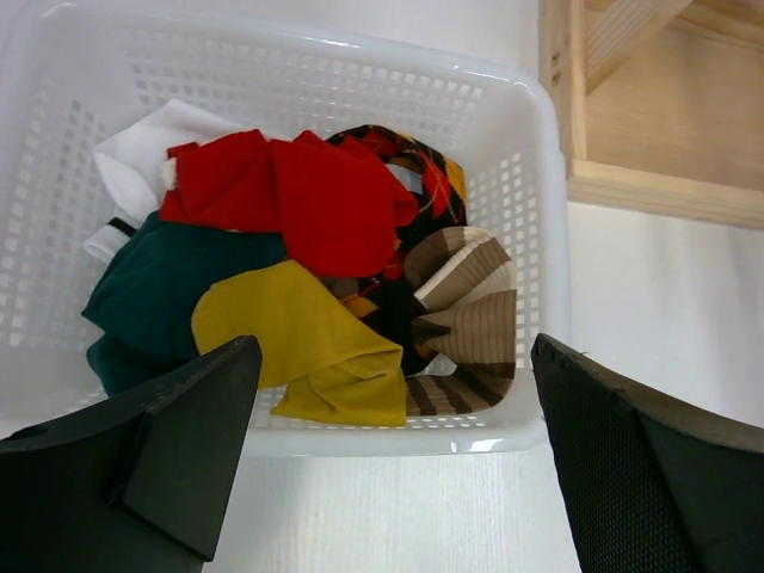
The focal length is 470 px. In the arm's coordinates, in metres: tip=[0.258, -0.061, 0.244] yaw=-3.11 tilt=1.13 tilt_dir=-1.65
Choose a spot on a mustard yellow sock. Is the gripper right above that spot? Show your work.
Mustard yellow sock: pixel (340, 370)
Spot straight below the gripper: (337, 374)
Offset right in the image ≈ 0.002 m
Offset up in the image ≈ 0.002 m
Image right, in the arm's axes = (cos(yaw), sin(yaw)) = (cos(-3.11), sin(-3.11)) = (-1.000, -0.032)
Image up, in the arm's axes = (-sin(yaw), cos(yaw)) = (0.032, -1.000)
Move = offset right × image right + offset up × image up = 0.002 × (-1.000, -0.032) + 0.002 × (0.032, -1.000) = (-0.002, -0.002) m
Target = tip + move = (0.258, -0.061) + (-0.002, -0.002) = (0.256, -0.063) m
Distance to move = √((-0.002)² + (-0.002)²) = 0.003 m
Lined up (within 0.02 m)? 0.003 < 0.02, so yes
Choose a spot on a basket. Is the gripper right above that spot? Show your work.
Basket: pixel (91, 65)
Spot straight below the gripper: (337, 374)
Offset right in the image ≈ -0.167 m
Offset up in the image ≈ 0.194 m
Image right, in the arm's axes = (cos(yaw), sin(yaw)) = (cos(-3.11), sin(-3.11)) = (-1.000, -0.032)
Image up, in the arm's axes = (-sin(yaw), cos(yaw)) = (0.032, -1.000)
Move = offset right × image right + offset up × image up = -0.167 × (-1.000, -0.032) + 0.194 × (0.032, -1.000) = (0.173, -0.189) m
Target = tip + move = (0.258, -0.061) + (0.173, -0.189) = (0.431, -0.250) m
Distance to move = √(0.173² + (-0.189)²) = 0.256 m
Lined up (within 0.02 m)? 0.256 ≥ 0.02, so no
